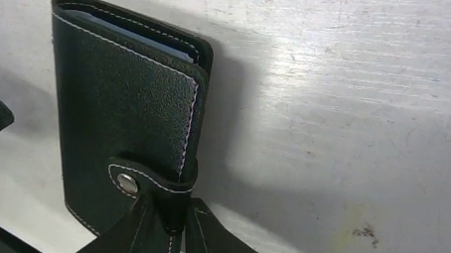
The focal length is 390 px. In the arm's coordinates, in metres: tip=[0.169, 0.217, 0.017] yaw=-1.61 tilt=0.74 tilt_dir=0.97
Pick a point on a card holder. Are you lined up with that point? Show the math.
Card holder: at (132, 71)
Where the gripper would land if lowered straight down: (170, 203)
Offset right in the image ≈ -0.012 m
Offset up in the image ≈ 0.051 m
Image right, in the arm's axes = (cos(yaw), sin(yaw)) = (cos(-1.61), sin(-1.61)) = (-0.039, -0.999)
Image up, in the arm's axes = (-sin(yaw), cos(yaw)) = (0.999, -0.039)
Move = offset right × image right + offset up × image up = -0.012 × (-0.039, -0.999) + 0.051 × (0.999, -0.039) = (0.051, 0.010) m
Goal = tip + move = (0.169, 0.217) + (0.051, 0.010) = (0.220, 0.227) m
Distance to move = √(0.051² + 0.010²) = 0.052 m
Lined up (within 0.02 m)? 0.052 ≥ 0.02, so no
